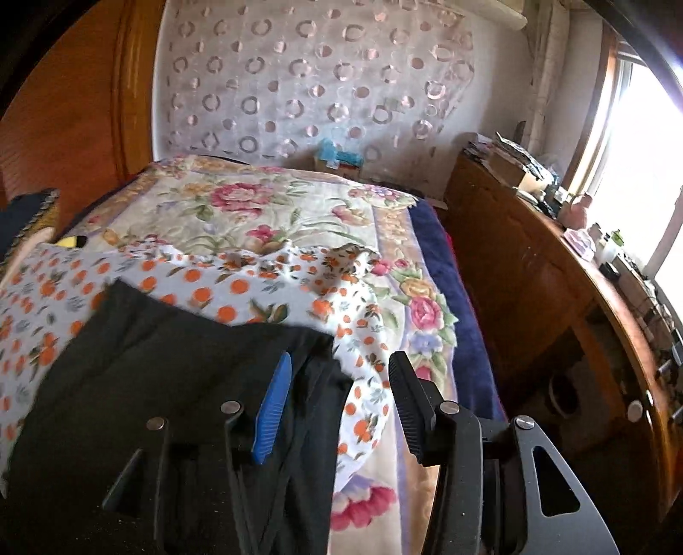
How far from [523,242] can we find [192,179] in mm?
1599

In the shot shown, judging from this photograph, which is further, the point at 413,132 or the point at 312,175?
the point at 413,132

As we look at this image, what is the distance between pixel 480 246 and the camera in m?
1.356

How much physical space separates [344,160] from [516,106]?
1396 millimetres

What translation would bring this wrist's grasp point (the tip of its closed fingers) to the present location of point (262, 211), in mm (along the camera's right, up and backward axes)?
(-299, 346, -839)

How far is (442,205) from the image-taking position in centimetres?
178.3

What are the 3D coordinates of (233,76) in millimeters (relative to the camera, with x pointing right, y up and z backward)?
(-711, 1438, -1242)

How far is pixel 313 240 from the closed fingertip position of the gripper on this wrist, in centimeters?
79.5

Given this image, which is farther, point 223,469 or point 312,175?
point 312,175

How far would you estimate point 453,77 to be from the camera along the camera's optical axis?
1215 millimetres

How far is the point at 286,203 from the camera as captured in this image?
103.6 centimetres

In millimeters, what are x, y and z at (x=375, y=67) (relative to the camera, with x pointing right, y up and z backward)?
(228, 1426, -1238)

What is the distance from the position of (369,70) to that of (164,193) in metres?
1.410

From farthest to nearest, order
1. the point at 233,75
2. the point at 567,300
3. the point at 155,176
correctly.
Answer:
the point at 233,75 > the point at 155,176 > the point at 567,300

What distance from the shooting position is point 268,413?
7.4 cm

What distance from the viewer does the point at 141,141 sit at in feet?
4.348

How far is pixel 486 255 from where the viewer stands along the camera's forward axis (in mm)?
1301

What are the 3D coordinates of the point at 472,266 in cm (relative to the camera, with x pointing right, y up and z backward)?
(77.4, 14.5, -141.7)

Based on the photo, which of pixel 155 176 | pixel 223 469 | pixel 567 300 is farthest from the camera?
pixel 155 176

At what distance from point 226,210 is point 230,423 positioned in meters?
1.014

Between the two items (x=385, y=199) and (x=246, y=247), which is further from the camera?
(x=385, y=199)

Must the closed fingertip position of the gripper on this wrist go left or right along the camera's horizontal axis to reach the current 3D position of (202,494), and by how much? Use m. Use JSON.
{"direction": "left", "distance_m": 0.032}

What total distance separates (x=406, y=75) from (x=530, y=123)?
2.855 feet

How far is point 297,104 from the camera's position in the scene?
4.741 ft

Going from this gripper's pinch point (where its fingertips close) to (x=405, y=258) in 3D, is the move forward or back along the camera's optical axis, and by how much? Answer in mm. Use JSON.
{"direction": "forward", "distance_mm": 772}

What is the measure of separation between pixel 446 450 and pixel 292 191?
1.193 metres

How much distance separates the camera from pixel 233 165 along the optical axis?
122.3 centimetres
